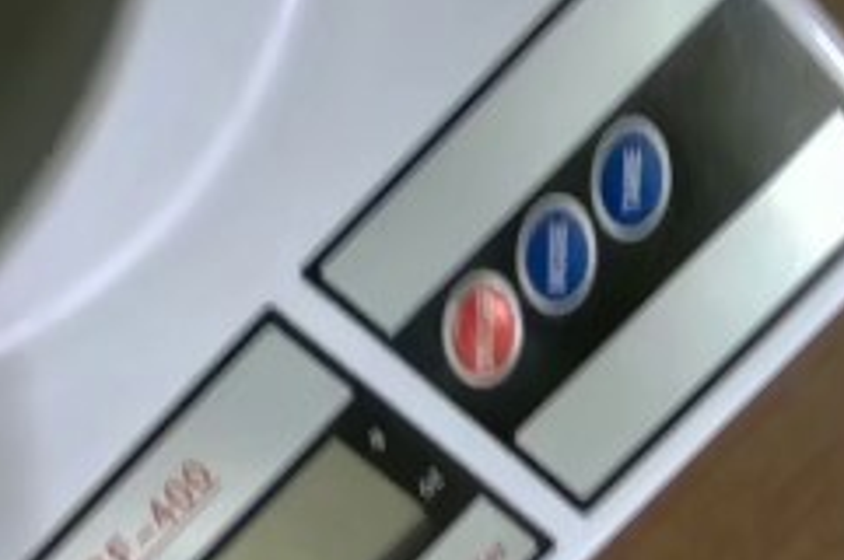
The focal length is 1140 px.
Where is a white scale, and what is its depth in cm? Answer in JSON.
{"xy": [488, 173], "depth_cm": 15.1}
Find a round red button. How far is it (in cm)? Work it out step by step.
Pixel: (481, 306)
Opposite edges: (481, 271), (481, 386)
Size in the image = 386 - 271 = 115 px
Real size ~ 1.6 cm
Depth = focal length * real size / size in the image = 1140 * 1.6 / 115 = 15.9 cm
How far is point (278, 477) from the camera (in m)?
0.157
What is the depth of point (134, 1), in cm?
8.2
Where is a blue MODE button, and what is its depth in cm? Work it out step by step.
Pixel: (558, 229)
Opposite edges: (556, 194), (556, 313)
Size in the image = 313 - 194 = 119 px
Real size ~ 1.7 cm
Depth = focal length * real size / size in the image = 1140 * 1.7 / 119 = 16.3 cm
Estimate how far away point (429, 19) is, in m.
0.144
